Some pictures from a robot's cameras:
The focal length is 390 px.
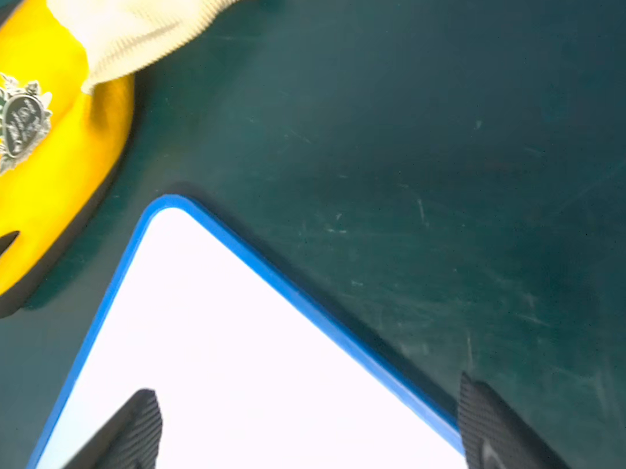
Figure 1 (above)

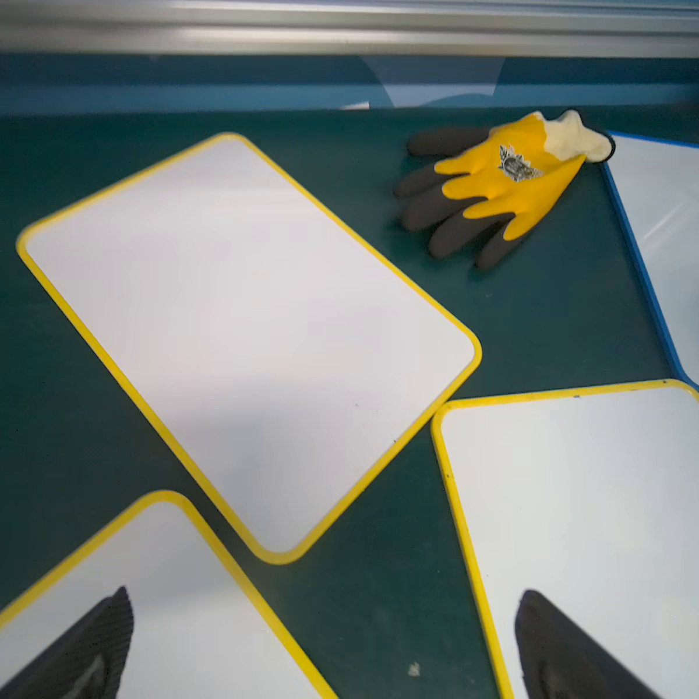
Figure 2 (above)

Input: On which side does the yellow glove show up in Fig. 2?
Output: right
